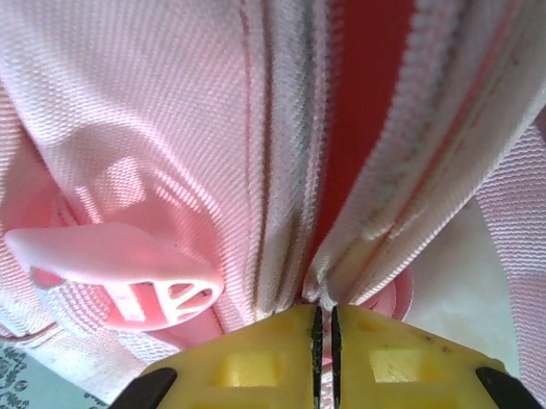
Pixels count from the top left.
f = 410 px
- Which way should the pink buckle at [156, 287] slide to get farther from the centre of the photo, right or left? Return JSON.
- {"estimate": "left"}
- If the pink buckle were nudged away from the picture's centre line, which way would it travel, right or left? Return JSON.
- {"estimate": "left"}
